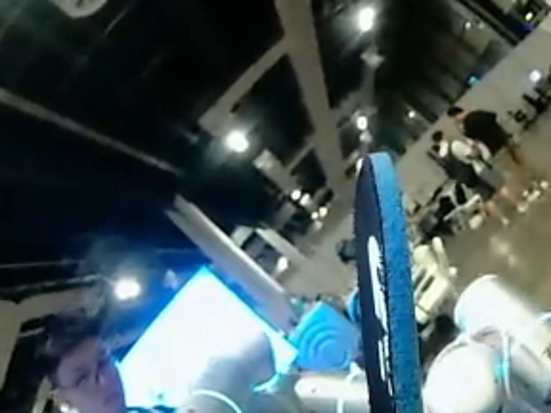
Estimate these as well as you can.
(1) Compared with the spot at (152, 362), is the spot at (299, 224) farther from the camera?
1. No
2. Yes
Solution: 2. Yes
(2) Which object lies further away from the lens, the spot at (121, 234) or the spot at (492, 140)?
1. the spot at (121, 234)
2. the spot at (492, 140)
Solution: 1. the spot at (121, 234)
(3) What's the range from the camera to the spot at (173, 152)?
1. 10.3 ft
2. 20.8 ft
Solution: 2. 20.8 ft
